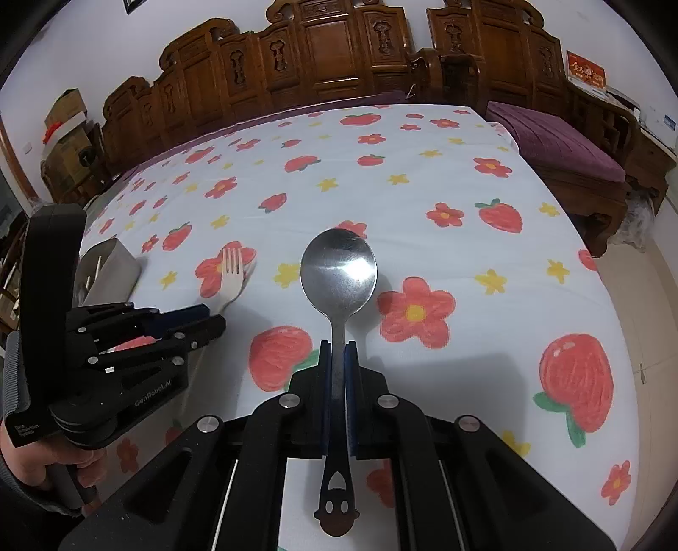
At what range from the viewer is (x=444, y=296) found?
0.18 metres

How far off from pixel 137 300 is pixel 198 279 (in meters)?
0.10

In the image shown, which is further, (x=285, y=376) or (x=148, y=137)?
(x=148, y=137)

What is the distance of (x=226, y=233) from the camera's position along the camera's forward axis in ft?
0.89

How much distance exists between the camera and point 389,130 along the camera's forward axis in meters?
0.37

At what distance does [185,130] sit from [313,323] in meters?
1.56

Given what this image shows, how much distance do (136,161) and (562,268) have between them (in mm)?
2106

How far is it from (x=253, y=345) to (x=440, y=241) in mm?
172

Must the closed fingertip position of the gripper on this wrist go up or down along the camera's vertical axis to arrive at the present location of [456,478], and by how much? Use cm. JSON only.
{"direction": "down", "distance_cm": 1.8}

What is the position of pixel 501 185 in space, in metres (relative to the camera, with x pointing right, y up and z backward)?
(0.191, 0.118, -0.245)

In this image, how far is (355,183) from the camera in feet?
0.93

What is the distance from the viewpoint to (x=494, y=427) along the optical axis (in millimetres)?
117

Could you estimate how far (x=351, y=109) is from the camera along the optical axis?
0.48 metres

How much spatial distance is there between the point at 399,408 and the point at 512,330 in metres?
0.13

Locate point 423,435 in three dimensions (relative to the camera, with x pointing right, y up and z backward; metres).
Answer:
(0.024, -0.042, -0.062)

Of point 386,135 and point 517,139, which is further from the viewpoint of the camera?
point 517,139

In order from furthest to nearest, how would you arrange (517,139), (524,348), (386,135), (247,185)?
1. (517,139)
2. (386,135)
3. (247,185)
4. (524,348)

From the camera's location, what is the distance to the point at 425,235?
0.22 m

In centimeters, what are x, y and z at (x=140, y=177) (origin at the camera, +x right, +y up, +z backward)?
(-60.6, 33.2, -58.0)

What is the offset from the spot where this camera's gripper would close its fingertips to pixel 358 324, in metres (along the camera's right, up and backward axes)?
(0.013, 0.010, -0.048)

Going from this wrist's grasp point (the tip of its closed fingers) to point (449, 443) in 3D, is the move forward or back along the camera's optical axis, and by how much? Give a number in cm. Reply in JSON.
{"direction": "back", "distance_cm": 6.5}

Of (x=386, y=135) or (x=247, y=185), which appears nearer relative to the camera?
(x=247, y=185)

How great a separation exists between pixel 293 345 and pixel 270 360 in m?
0.02

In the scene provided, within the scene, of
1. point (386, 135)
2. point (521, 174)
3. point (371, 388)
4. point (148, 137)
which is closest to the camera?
point (371, 388)

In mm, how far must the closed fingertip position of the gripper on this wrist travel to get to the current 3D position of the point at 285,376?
54

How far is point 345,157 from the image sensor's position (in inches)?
12.95

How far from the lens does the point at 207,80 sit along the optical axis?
91.6 cm
